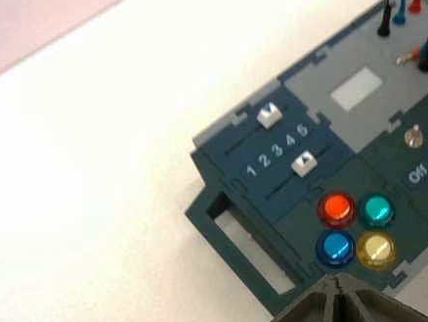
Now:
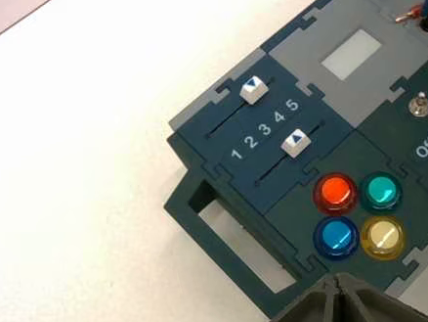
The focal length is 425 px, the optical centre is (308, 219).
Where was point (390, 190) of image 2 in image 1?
[385, 209]
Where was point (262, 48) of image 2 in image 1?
[278, 78]
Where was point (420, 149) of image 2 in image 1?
[413, 174]
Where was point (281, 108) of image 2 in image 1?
[293, 132]
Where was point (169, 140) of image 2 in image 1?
[192, 155]
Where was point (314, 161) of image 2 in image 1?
[319, 180]
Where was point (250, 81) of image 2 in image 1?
[266, 108]
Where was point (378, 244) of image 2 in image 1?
[372, 256]
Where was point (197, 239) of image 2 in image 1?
[213, 243]
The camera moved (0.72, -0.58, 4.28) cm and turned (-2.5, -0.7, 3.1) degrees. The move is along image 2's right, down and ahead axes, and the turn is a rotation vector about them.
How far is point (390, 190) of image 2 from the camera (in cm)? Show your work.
In image 1: (385, 209)
Lens distortion: small
Corrected for the turn = (385, 209) rotated by (2.5, 0.7, -3.1) degrees = (389, 186)
Disparity in y = 186 - 190 = -4 px, too small to triangulate
Depth: about 30.6 cm
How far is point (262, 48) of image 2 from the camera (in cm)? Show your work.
In image 1: (278, 78)
Lens distortion: small
Corrected for the turn = (278, 78) rotated by (2.5, 0.7, -3.1) degrees = (275, 59)
Disparity in x = 275 - 262 = 13 px
Pixels from centre = 275 - 308 = -33 px
Depth = (focal length * move right - pixels from centre * move ahead) / disparity = (425 * 0.72 - (-33) * 4.28) / 13 = (306 - (-141.24)) / 13 = 447.24 / 13 = 34.4 cm
